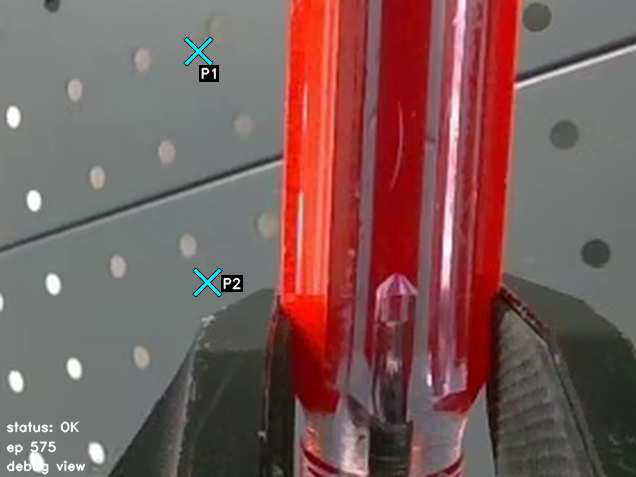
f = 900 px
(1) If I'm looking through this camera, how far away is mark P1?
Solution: ~242 millimetres
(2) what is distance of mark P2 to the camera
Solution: ~249 millimetres
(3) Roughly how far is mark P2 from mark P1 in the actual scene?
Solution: ~63 millimetres
